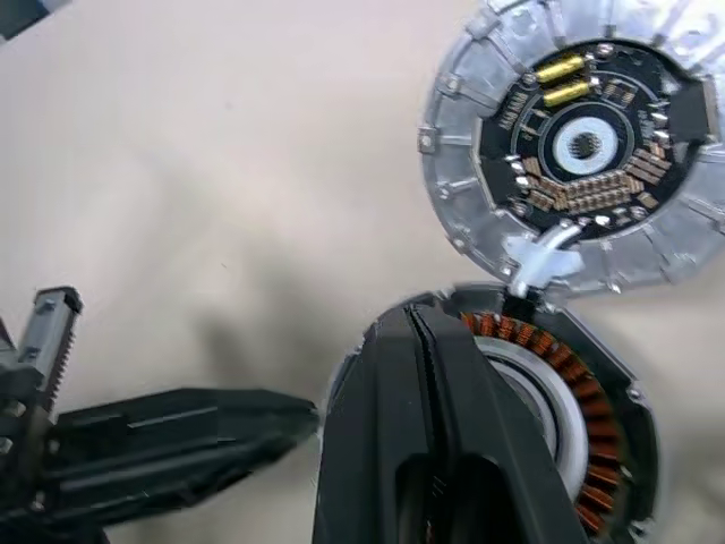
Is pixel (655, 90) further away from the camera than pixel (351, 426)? yes
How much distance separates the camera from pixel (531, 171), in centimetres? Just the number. 12.8
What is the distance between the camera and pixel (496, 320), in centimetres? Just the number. 13.9
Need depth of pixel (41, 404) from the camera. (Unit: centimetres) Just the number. 12.1
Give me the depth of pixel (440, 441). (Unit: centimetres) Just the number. 6.1
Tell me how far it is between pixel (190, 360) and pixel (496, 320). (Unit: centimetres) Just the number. 13.8
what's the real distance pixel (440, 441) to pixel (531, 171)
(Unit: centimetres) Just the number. 9.5
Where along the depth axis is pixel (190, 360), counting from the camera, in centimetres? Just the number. 20.2
